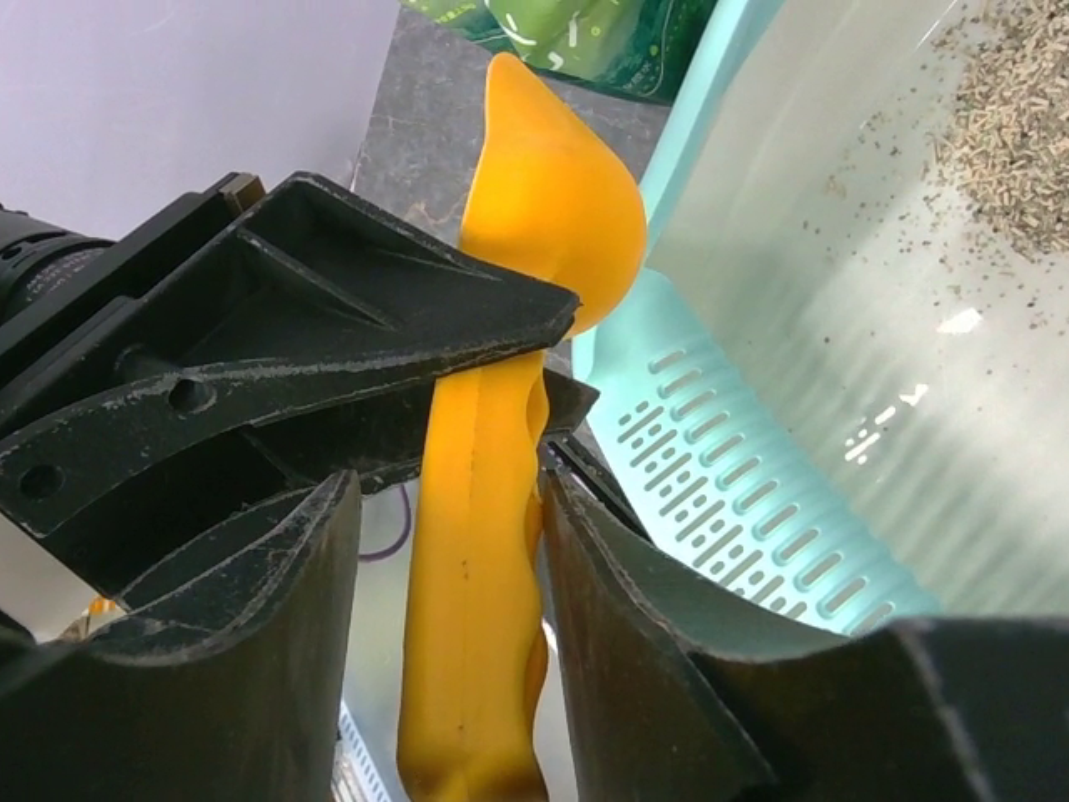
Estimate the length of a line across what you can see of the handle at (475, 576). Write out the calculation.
Actual span ≈ 2.1 cm
Edge pixels: (410, 576), (535, 577)
Span in the image = sqrt((535 - 410)^2 + (577 - 576)^2) = 125 px
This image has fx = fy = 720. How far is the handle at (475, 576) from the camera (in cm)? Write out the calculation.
Depth = focal length * actual span / span in the image = 720 * 2.1 / 125 = 12.1 cm
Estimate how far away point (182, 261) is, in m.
0.175
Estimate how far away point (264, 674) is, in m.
0.070
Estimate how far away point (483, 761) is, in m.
0.098
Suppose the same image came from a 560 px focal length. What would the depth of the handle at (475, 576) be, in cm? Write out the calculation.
Depth = focal length * actual span / span in the image = 560 * 2.1 / 125 = 9.4 cm
